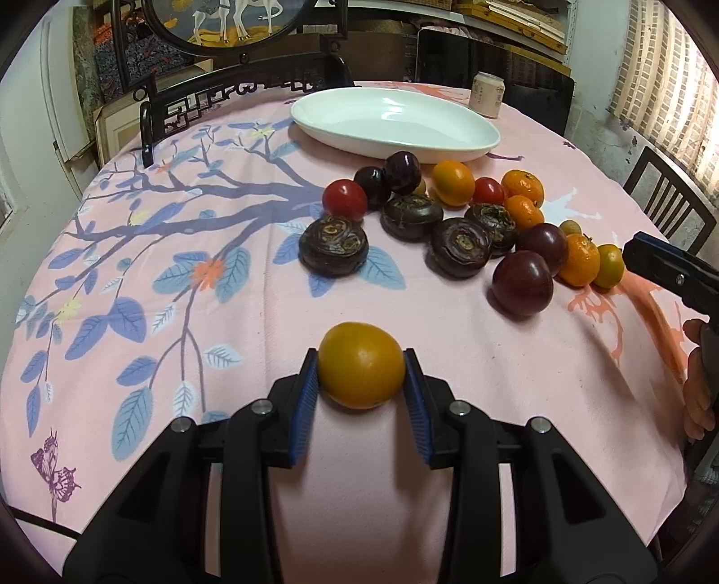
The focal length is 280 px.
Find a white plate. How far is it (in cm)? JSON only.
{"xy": [375, 122], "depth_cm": 32.1}
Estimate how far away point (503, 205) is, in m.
0.20
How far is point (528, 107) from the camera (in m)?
1.36
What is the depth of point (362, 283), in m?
0.16
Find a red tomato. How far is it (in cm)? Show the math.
Location: (343, 197)
Opposite edges: (323, 192), (367, 204)
Apparent size = sqrt((367 - 323)**2 + (204 - 192)**2) = 46 px
Actual size ~ 3.1 cm
Depth = focal length * actual size / apparent size = 280 * 3.1 / 46 = 18.9 cm
